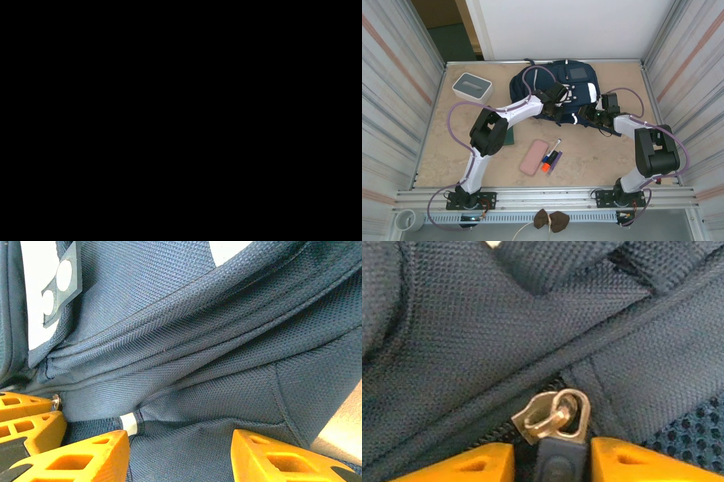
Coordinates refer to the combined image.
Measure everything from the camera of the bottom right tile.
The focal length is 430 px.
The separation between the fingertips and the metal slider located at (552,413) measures 1.5 cm.
